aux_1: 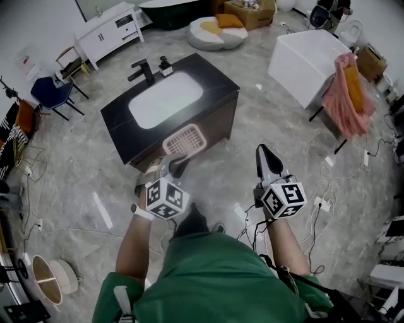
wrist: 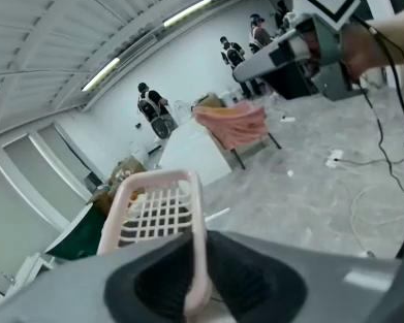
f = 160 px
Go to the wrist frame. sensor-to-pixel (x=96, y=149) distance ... 4.12 m.
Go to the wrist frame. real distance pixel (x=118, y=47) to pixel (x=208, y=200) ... 3.97 m.
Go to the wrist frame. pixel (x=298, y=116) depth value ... 2.10 m.
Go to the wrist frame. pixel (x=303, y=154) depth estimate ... 1.52 m.
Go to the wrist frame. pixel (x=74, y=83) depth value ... 2.67 m.
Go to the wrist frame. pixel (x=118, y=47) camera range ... 2.93 m.
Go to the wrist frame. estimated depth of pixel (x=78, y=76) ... 2.62 m.
